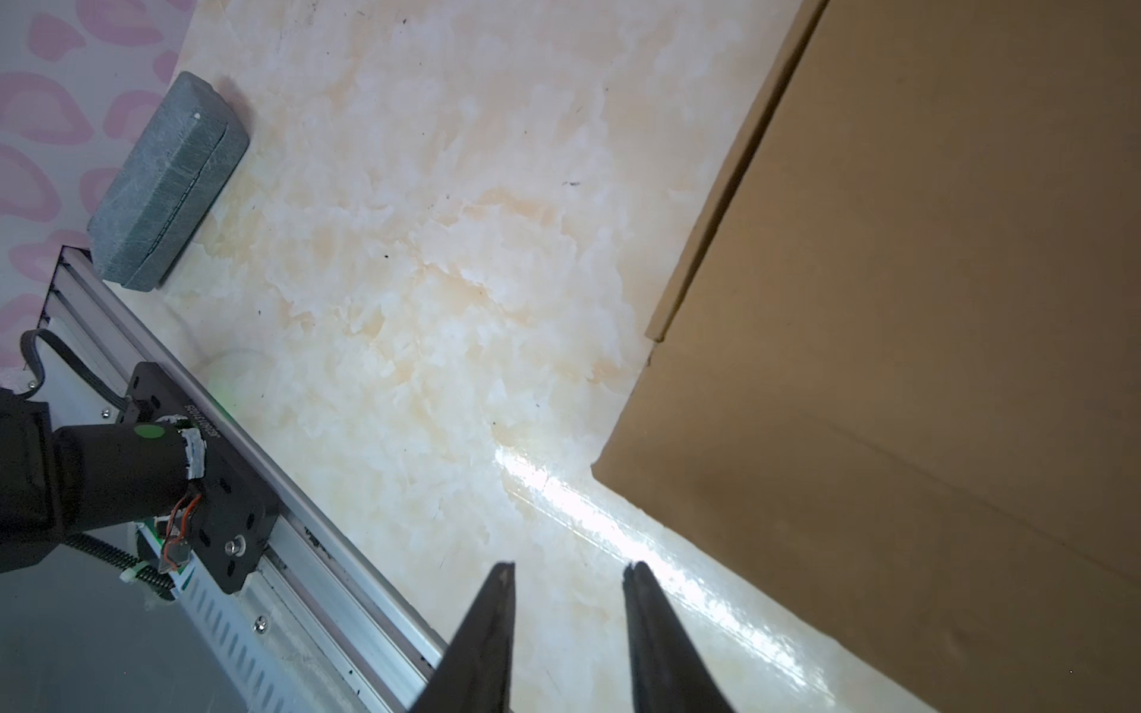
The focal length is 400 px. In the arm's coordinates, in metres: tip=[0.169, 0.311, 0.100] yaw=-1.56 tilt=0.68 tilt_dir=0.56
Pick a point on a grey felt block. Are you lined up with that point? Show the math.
Grey felt block: at (167, 185)
Where the gripper would land if it went straight down: (644, 496)
Offset right in the picture ≈ -0.344 m
Offset up in the picture ≈ 0.192 m
Picture right, in the arm's axes = (cos(yaw), sin(yaw)) = (cos(-1.56), sin(-1.56)) = (0.011, -1.000)
Picture up, in the arm's axes = (-sin(yaw), cos(yaw)) = (1.000, 0.011)
Move = offset right · picture right + offset up · picture up = -0.344 · (0.011, -1.000) + 0.192 · (1.000, 0.011) = (0.188, 0.346) m
Target = tip + move = (0.169, 0.311) + (0.188, 0.346) = (0.357, 0.657) m
Length of the move = √(0.188² + 0.346²) = 0.394 m
Lined up (within 0.02 m)? 0.394 ≥ 0.02, so no
